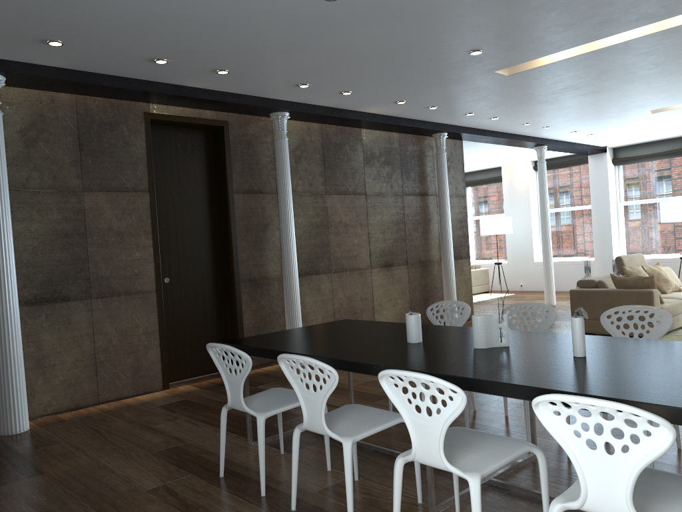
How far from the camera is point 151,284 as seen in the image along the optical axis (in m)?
5.92

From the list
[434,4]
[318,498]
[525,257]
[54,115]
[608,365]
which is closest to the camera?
[608,365]

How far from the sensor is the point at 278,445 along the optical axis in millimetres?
4050

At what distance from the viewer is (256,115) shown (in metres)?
6.76

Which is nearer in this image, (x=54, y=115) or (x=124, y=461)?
(x=124, y=461)

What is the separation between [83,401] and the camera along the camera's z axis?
544 centimetres

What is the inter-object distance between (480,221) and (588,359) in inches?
421

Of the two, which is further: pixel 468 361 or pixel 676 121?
pixel 676 121

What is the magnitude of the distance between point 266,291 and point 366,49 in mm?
3034

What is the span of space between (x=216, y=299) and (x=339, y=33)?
3340mm

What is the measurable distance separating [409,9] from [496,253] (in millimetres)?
11056

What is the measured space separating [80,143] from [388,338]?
3.62 m

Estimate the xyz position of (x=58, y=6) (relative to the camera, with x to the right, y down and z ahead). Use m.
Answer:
(-1.82, -1.61, 3.81)

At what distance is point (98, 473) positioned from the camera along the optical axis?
3.74 m

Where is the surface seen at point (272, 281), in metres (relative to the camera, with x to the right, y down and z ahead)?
(-0.80, 0.29, 6.92)

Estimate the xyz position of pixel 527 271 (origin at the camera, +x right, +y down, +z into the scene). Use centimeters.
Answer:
(431, 35, 1368)

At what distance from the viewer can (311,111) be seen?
270 inches

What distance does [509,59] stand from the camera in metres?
5.64

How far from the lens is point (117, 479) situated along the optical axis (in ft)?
11.9

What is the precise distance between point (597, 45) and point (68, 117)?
494 cm

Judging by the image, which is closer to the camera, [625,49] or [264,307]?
[625,49]

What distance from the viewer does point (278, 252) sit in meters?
7.00

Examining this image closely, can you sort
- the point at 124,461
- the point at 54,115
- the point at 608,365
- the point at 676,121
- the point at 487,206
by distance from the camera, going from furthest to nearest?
the point at 487,206 → the point at 676,121 → the point at 54,115 → the point at 124,461 → the point at 608,365
